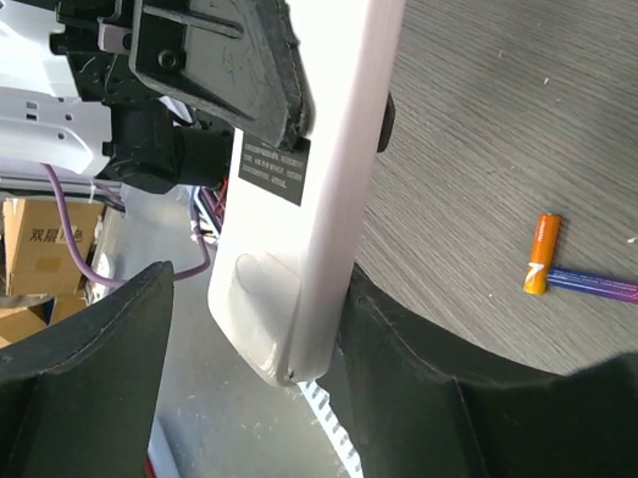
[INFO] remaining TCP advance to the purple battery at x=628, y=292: 3 centimetres
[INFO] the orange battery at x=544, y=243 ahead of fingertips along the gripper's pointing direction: 7 centimetres
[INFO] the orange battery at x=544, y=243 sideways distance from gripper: 15 centimetres to the right
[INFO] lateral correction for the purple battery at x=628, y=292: 17 centimetres to the right
